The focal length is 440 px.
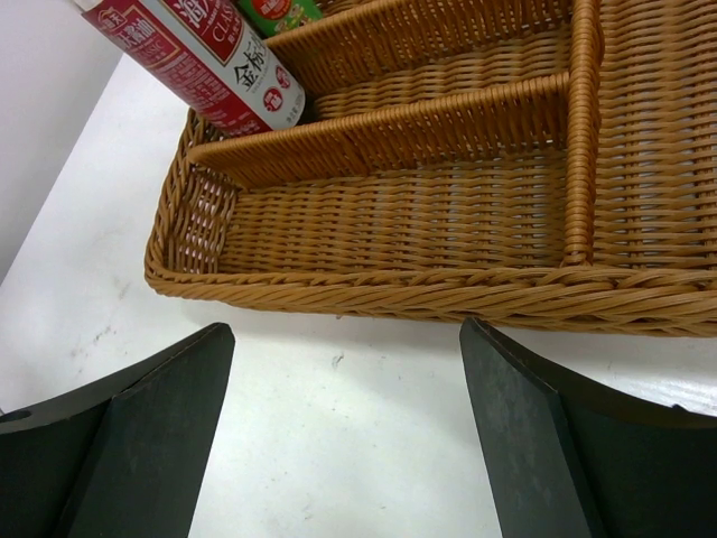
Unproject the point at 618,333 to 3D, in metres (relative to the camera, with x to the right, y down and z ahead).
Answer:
(0.115, 0.027, 0.194)

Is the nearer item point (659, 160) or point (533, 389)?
point (533, 389)

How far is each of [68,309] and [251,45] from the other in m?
0.350

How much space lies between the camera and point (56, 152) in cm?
64.0

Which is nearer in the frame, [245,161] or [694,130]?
[694,130]

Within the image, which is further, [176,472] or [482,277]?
[482,277]

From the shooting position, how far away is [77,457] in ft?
0.224

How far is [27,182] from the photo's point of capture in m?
0.618

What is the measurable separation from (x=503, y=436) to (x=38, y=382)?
1.612 ft

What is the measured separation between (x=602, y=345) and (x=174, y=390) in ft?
0.592

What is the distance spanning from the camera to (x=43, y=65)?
0.609 metres

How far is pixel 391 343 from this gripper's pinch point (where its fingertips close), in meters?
0.108

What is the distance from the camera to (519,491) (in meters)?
0.095

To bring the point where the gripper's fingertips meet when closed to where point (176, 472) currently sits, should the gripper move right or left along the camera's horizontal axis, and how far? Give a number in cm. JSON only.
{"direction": "left", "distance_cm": 3.8}

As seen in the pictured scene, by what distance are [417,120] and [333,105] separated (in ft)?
0.422

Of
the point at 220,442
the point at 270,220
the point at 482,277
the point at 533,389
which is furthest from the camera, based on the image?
the point at 270,220

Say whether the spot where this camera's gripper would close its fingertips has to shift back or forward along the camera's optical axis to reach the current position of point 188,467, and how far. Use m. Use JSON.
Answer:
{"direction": "back", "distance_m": 0.039}

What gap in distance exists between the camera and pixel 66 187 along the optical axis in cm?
56.5

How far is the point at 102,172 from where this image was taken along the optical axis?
52.5 centimetres

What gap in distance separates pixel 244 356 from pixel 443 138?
193mm

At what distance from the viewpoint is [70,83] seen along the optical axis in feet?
2.095

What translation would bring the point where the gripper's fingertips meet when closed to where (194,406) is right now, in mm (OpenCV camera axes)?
(-38, 15, -35)

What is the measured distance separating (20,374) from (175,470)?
18.91 inches

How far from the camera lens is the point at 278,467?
262 mm

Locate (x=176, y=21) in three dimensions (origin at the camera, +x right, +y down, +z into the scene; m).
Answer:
(-0.098, -0.133, 0.232)

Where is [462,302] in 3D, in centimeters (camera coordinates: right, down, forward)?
(4.1, 1.2, 18.0)

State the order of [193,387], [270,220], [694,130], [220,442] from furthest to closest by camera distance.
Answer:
[270,220], [220,442], [694,130], [193,387]
